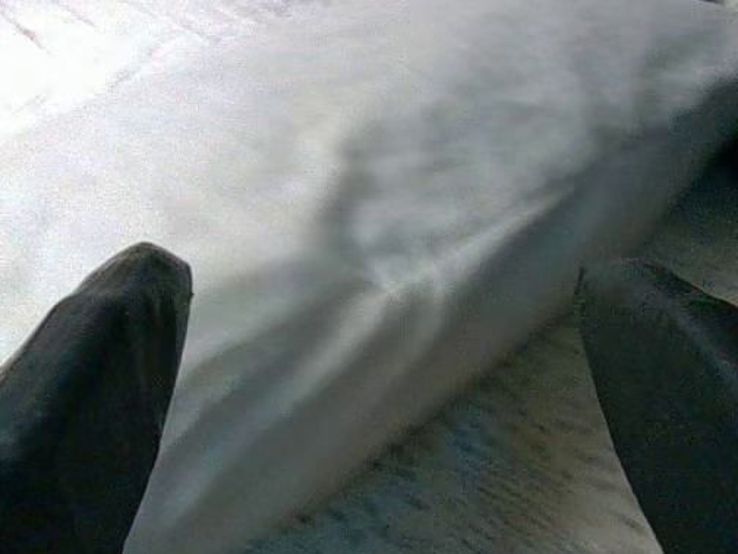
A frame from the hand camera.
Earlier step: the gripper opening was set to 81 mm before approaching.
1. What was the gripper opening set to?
The gripper opening was set to 81 mm.
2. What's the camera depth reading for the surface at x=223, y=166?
242 millimetres
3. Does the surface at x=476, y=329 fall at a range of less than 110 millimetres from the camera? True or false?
false
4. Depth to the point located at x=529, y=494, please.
289 millimetres
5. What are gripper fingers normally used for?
They are used for grasping and holding objects.
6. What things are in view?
Two dark gripper fingers, wrinkled pale fabric, a greyish textured surface
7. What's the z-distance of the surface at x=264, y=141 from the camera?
255 millimetres
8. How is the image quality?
The image is grainy and blurry, with an overexposed area at the upper left.
